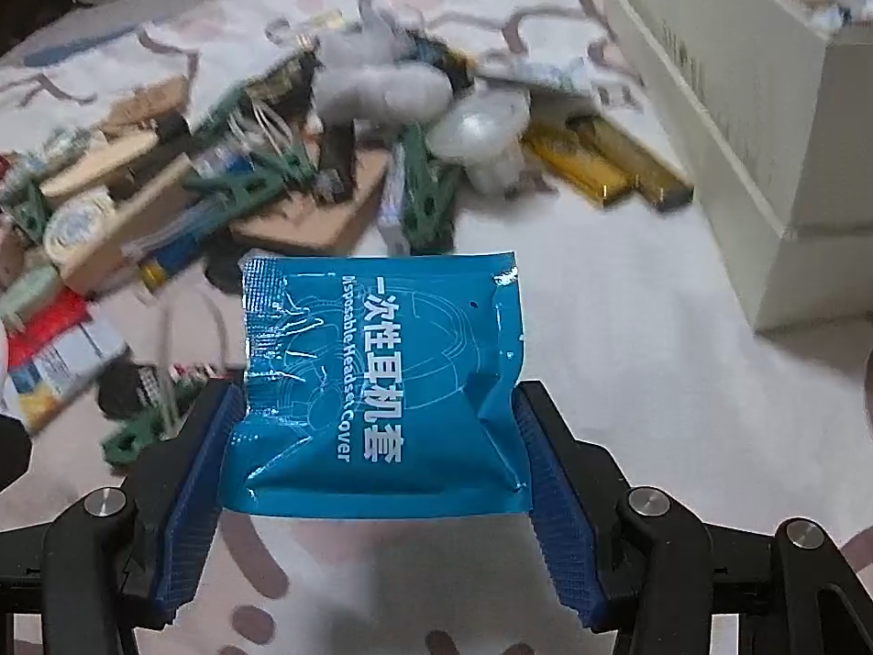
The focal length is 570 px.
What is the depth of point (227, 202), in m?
0.268
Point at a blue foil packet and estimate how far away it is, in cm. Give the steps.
Pixel: (383, 368)
Edge pixels: (245, 388), (514, 385)
Size in the image = √((514 - 245)² + (388 - 385)²) = 269 px
True size ≈ 5.5 cm
Depth = focal length × true size / size in the image = 570 × 5.5 / 269 = 11.7 cm
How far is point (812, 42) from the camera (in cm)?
11.1
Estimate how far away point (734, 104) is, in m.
0.176
